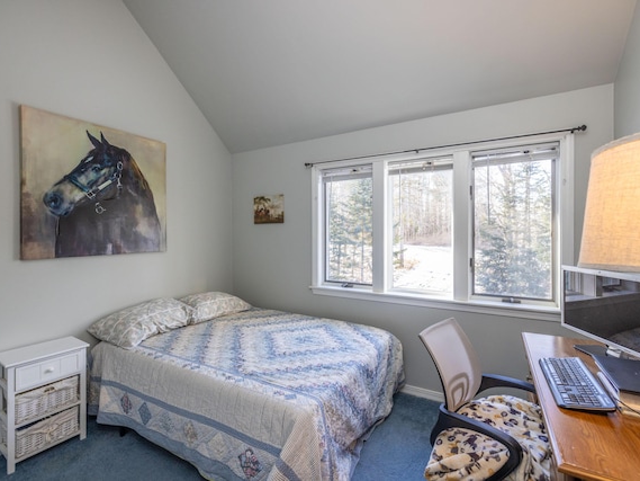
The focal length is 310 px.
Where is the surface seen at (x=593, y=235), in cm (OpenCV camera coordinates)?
(73, -1, 83)

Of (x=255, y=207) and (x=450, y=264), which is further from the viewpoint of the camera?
(x=255, y=207)

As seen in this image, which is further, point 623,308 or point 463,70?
point 463,70

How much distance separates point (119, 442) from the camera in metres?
2.12

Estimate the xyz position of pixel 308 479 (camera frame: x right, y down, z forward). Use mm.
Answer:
(-51, 1064, 1391)

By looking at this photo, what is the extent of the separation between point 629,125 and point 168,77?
12.0 feet

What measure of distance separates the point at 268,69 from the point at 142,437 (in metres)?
3.03

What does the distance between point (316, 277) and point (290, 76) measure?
1914mm

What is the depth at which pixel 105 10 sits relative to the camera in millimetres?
2571

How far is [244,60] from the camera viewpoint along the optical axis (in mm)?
2726

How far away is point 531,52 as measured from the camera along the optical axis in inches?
80.6

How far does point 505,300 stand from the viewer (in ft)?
8.02

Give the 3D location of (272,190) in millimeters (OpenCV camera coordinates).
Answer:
(-534, -557, 3516)

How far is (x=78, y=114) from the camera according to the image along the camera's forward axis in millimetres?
2415

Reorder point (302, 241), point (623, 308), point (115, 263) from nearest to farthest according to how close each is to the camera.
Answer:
1. point (623, 308)
2. point (115, 263)
3. point (302, 241)

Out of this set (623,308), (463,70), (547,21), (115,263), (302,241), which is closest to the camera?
(623,308)

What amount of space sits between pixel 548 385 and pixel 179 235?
3.12 m

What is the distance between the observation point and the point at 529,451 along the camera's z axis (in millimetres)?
1209

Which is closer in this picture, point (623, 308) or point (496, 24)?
point (623, 308)

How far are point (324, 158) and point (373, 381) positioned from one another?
2112 millimetres

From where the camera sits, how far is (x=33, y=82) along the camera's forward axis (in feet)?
7.14

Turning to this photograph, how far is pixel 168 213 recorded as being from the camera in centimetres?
309

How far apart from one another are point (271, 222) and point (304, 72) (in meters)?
1.55
